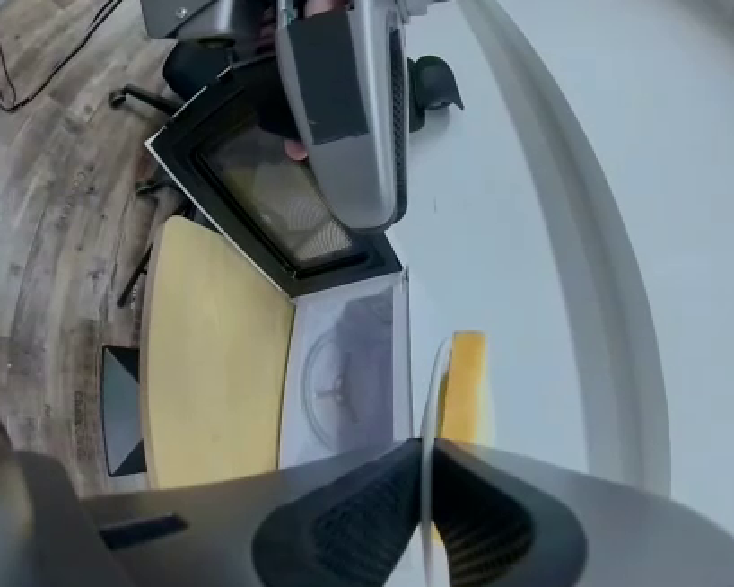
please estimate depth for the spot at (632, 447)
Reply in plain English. The spot at (632, 447) sits about 18.0 inches away.
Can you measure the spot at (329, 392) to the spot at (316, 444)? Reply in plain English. About 3.9 inches apart.
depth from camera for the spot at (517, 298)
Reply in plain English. 28.0 inches, roughly.
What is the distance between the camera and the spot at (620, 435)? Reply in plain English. Somewhere near 19.1 inches.
